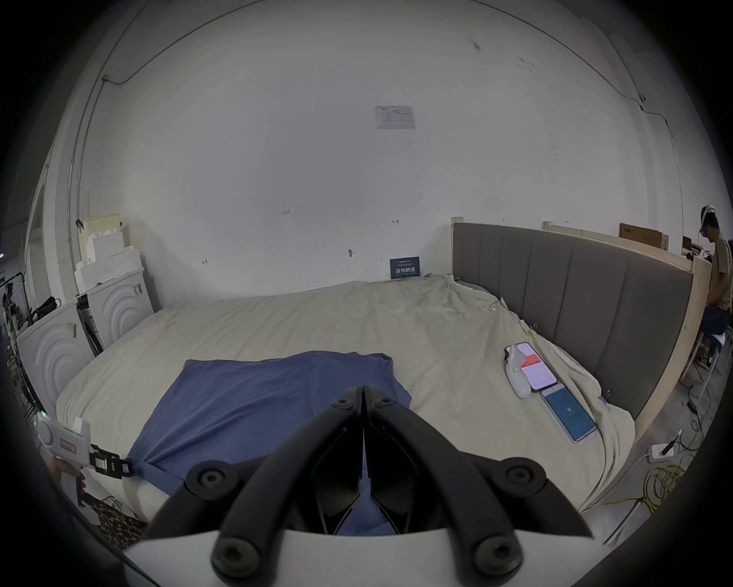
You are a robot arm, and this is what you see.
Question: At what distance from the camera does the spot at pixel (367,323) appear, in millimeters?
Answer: I'd say 748mm.

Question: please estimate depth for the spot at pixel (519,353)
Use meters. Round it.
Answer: Looks like 0.41m.

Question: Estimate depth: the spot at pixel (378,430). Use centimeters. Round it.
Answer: The camera is 8cm from the spot at pixel (378,430).

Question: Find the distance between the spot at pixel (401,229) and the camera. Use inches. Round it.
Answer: The spot at pixel (401,229) sits about 47in away.

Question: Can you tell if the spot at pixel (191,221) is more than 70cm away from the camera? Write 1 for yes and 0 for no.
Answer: 1

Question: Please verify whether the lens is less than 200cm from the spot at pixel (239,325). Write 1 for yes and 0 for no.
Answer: 1

